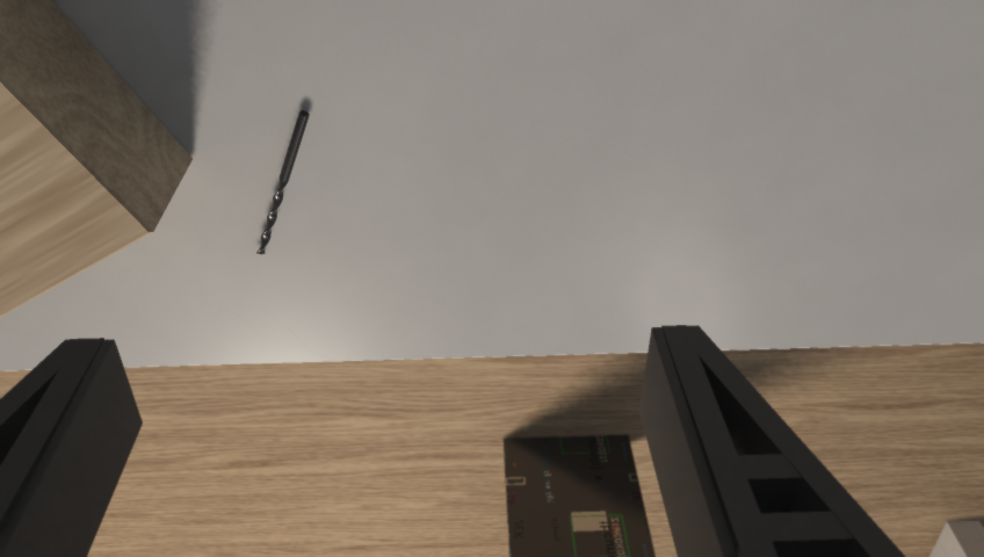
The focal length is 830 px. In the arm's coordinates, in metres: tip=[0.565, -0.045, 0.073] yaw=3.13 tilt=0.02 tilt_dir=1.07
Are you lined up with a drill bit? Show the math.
Drill bit: pixel (284, 175)
Spot straight below the gripper: (425, 16)
Error right in the image ≈ -0.045 m
Error up in the image ≈ -0.049 m
Image right, in the arm's axes = (cos(yaw), sin(yaw)) = (cos(3.13), sin(3.13)) = (-1.000, 0.012)
Image up, in the arm's axes = (-sin(yaw), cos(yaw)) = (-0.012, -1.000)
Move = error right × image right + error up × image up = -0.045 × (-1.000, 0.012) + (-0.049) × (-0.012, -1.000) = (0.046, 0.048) m
Target = tip + move = (0.565, -0.045) + (0.046, 0.048) = (0.611, 0.003) m
Distance to move = √(0.046² + 0.048²) = 0.066 m
Lined up (within 0.02 m)? 0.066 ≥ 0.02, so no
